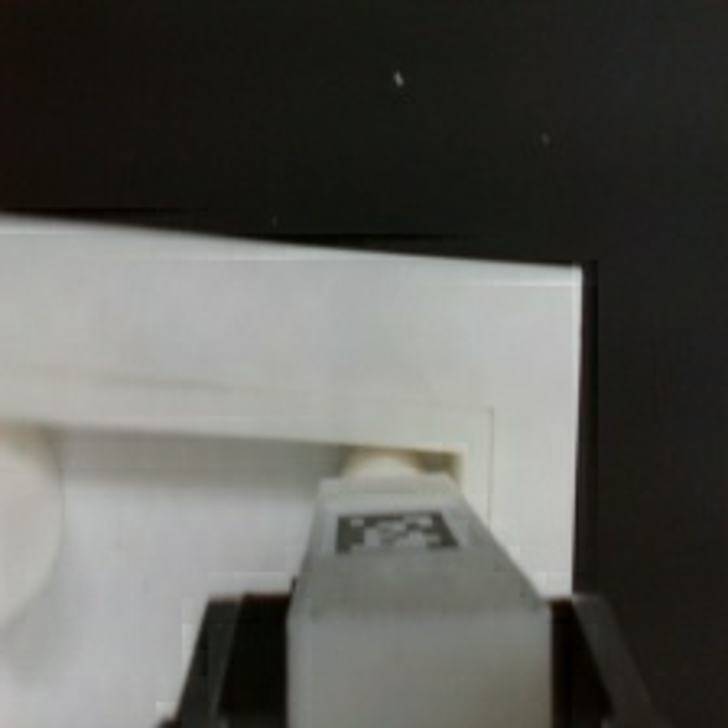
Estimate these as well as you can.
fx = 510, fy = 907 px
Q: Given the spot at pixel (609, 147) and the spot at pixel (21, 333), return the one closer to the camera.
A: the spot at pixel (21, 333)
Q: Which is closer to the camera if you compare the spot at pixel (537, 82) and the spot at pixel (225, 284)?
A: the spot at pixel (225, 284)
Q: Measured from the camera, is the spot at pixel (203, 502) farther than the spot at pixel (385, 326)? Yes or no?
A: yes
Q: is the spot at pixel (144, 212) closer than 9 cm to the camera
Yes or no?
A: no
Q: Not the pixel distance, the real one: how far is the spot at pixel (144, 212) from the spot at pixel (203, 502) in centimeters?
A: 5.1 cm
